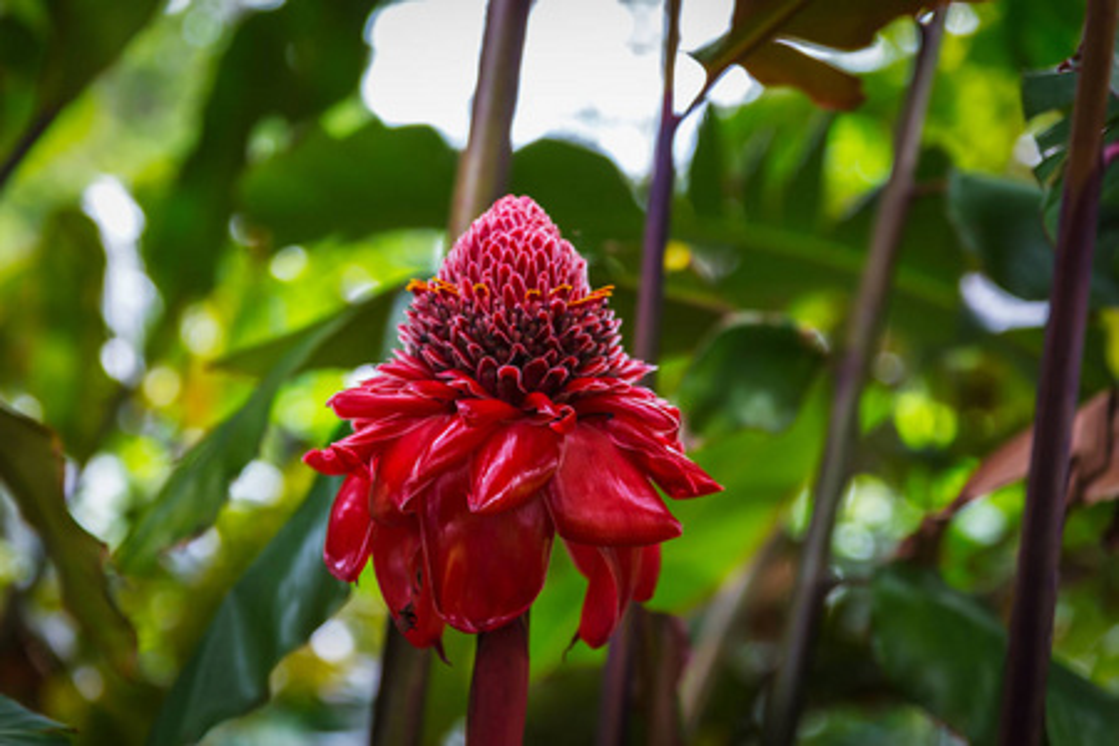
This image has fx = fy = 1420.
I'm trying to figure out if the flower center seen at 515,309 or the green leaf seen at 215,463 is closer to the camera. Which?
flower center

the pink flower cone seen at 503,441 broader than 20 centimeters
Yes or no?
no

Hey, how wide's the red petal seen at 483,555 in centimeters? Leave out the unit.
4.2

